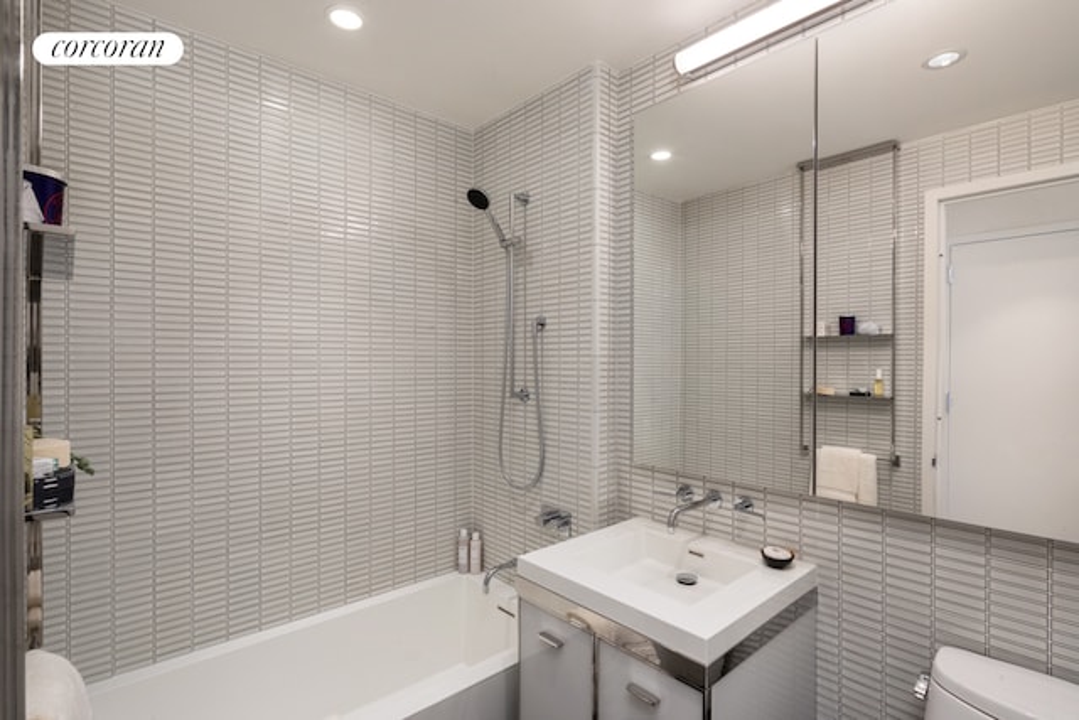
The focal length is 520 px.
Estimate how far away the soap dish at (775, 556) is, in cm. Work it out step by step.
Opposite edges: (761, 555), (795, 555)
Real span ≈ 9.5 cm
Span in pixels = 795 - 761 = 34 px
Depth = focal length · real span / span in pixels = 520 · 9.5 / 34 = 145.3 cm
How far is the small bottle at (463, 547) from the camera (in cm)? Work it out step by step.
Opposite edges: (464, 527), (463, 573)
Real span ≈ 20.9 cm
Span in pixels = √((464 - 463)² + (573 - 527)²) = 46 px
Depth = focal length · real span / span in pixels = 520 · 20.9 / 46 = 236.3 cm
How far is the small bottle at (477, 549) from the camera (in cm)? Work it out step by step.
Opposite edges: (476, 530), (475, 574)
Real span ≈ 19.8 cm
Span in pixels = √((476 - 475)² + (574 - 530)²) = 44 px
Depth = focal length · real span / span in pixels = 520 · 19.8 / 44 = 234.0 cm
